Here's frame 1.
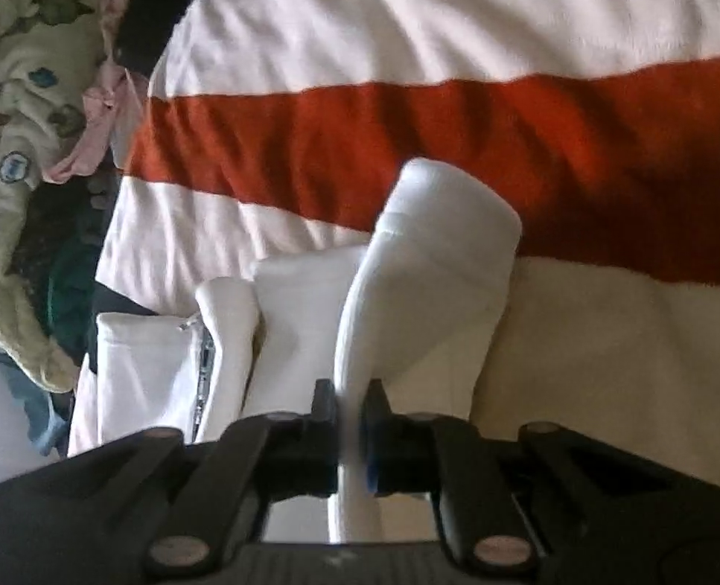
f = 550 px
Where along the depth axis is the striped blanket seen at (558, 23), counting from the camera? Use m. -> 0.226
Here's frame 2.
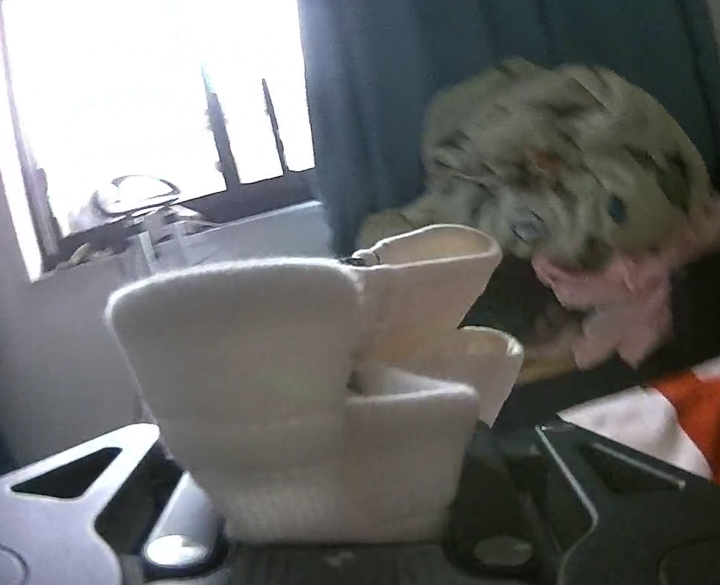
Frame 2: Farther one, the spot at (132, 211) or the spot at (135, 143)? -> spot at (135, 143)
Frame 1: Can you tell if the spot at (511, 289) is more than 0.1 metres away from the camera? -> yes
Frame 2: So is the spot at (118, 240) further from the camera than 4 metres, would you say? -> no
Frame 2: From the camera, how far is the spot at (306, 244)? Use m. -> 1.657
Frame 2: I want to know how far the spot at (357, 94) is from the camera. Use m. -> 1.490
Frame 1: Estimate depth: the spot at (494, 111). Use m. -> 0.248
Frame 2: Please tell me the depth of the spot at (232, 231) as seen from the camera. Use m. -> 1.662
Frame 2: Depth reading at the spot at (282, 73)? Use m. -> 1.671
